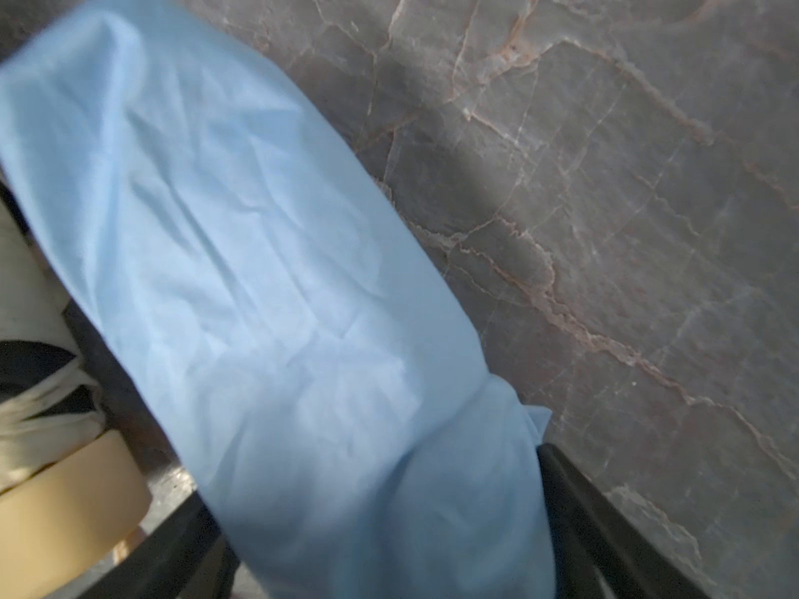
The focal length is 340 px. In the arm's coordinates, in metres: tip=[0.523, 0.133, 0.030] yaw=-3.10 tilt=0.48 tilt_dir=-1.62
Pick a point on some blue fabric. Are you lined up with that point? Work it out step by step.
Blue fabric: pixel (257, 285)
Going straight down, the gripper lands at: (383, 453)
Gap right in the picture ~ -0.024 m
Gap up in the picture ~ 0.051 m
Picture right, in the arm's axes = (cos(yaw), sin(yaw)) = (cos(-3.10), sin(-3.10)) = (-0.999, -0.042)
Picture up, in the arm's axes = (-sin(yaw), cos(yaw)) = (0.042, -0.999)
Move = gap right * picture right + gap up * picture up = -0.024 * (-0.999, -0.042) + 0.051 * (0.042, -0.999) = (0.026, -0.050) m
New position = tip + move = (0.523, 0.133) + (0.026, -0.050) = (0.549, 0.083) m
Distance to move = sqrt(0.026**2 + (-0.050)**2) = 0.056 m
Lined up (within 0.02 m)? 0.056 >= 0.02, so no
